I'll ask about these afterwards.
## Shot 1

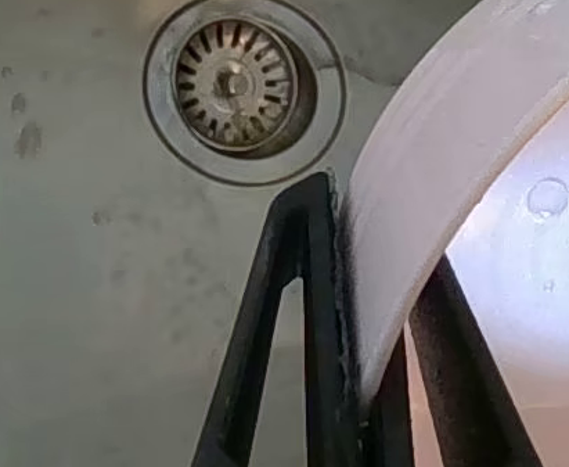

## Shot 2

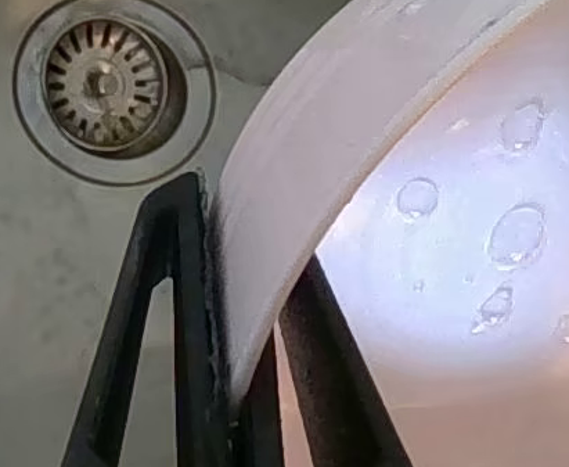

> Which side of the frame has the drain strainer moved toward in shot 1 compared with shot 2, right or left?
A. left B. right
B.
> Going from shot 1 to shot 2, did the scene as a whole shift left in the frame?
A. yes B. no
A.
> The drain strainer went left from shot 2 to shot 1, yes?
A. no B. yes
A.
